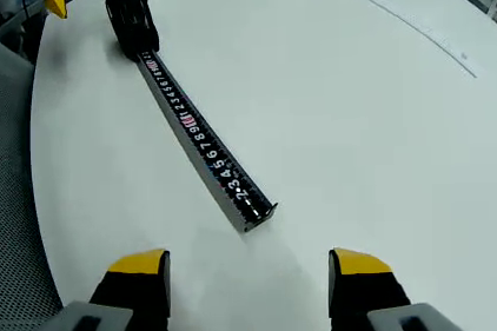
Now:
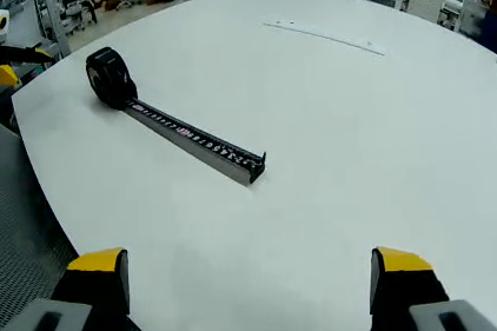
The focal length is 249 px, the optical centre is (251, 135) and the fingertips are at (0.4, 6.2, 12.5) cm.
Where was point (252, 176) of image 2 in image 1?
[249, 226]
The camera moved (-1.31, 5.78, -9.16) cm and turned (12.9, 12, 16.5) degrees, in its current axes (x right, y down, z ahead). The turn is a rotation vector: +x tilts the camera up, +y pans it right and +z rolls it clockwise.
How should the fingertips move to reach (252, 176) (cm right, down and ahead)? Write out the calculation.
Match in image 1: (249, 226)
Lens distortion: small
Without the rotation = (249, 226) rotated by (-12.9, -12, -16.5) degrees = (232, 302)
Disparity in y = 302 - 176 = 126 px
Pixels from centre = 302 - 135 = 167 px
Depth = (focal length * move down - pixels from centre * move ahead) / disparity = (249 * 5.78 - 167 * (-9.16)) / 126 = (1439.22 - (-1529.72)) / 126 = 2968.94 / 126 = 23.6 cm
Right of the camera = (x - centre x) * depth / focal length = (252 - 251) * 23.6 / 249 = 0.1 cm
Down from the camera = (y - centre y) * depth / focal length = (176 - 135) * 23.6 / 249 = 3.9 cm
From the fingertips = (right, down, depth) - fingertips = (0.1, 3.9, 23.6) - (0.4, 6.2, 12.5) = (-0.3, -2.3, 11.1) cm
Between the fingers? no
